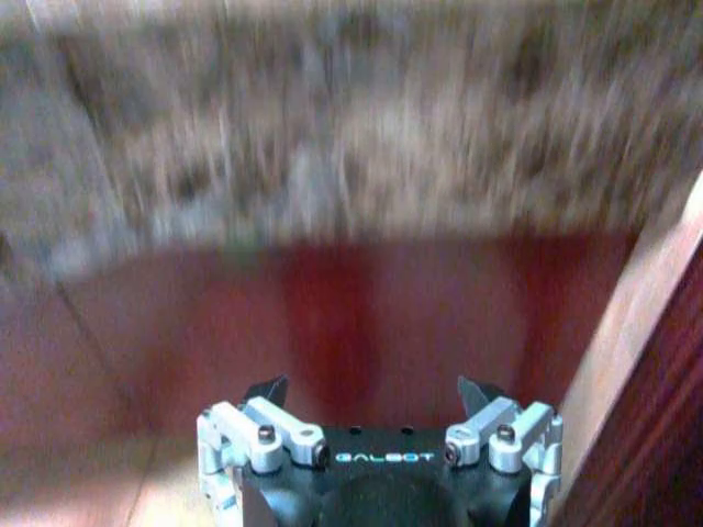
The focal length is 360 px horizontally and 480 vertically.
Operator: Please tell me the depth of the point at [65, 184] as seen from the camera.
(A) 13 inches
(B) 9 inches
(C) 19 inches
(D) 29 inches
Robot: A
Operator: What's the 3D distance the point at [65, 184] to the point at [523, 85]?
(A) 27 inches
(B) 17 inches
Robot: B
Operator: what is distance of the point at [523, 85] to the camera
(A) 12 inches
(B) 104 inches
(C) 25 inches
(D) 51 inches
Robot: A
